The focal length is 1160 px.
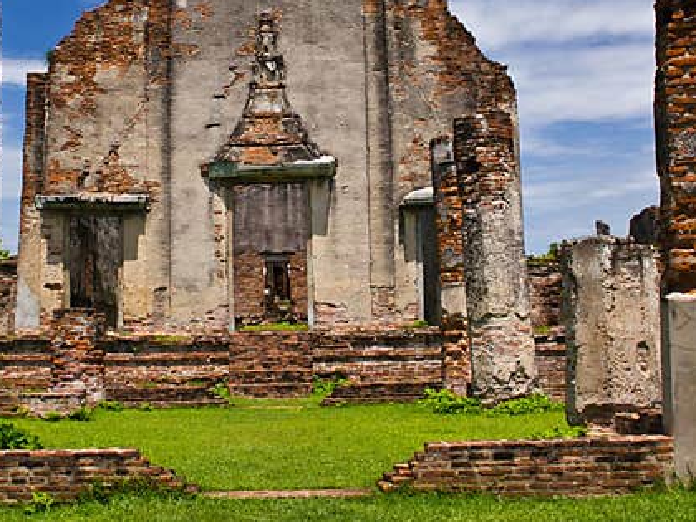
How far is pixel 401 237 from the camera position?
79.5ft

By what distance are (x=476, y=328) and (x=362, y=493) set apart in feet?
29.6

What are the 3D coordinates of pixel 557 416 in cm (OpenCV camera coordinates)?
(266, 197, 1518)

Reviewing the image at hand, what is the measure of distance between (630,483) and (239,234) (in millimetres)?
27706

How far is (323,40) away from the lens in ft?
82.0

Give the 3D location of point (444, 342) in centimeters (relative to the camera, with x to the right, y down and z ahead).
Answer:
(144, 121, 1772)

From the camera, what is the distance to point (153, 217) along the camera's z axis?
79.9 feet

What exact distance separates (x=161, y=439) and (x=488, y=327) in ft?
19.7

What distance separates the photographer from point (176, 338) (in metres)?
20.6

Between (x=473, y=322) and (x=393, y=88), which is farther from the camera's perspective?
(x=393, y=88)

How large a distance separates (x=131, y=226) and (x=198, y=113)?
2819 mm

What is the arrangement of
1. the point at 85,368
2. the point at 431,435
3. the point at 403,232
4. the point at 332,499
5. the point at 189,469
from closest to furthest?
the point at 332,499 → the point at 189,469 → the point at 431,435 → the point at 85,368 → the point at 403,232

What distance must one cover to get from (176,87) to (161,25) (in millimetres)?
1441

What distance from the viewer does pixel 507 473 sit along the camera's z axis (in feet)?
26.6

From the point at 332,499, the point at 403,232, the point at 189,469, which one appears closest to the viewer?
the point at 332,499

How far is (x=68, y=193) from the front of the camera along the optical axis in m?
24.3

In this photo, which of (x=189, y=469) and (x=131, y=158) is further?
(x=131, y=158)

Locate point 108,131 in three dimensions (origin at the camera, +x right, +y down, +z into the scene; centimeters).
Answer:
(-517, -279, 2469)

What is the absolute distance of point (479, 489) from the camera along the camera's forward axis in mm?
8084

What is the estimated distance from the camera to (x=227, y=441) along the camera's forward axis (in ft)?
40.3

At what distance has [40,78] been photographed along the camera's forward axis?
25.0 metres

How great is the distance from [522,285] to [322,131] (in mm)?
8863

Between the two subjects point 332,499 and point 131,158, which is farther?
point 131,158
